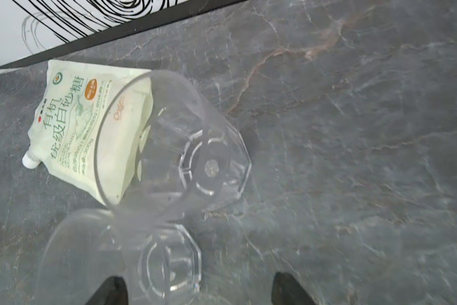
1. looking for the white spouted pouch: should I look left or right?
left
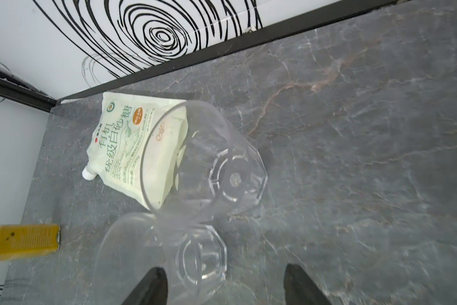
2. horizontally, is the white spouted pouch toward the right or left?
left
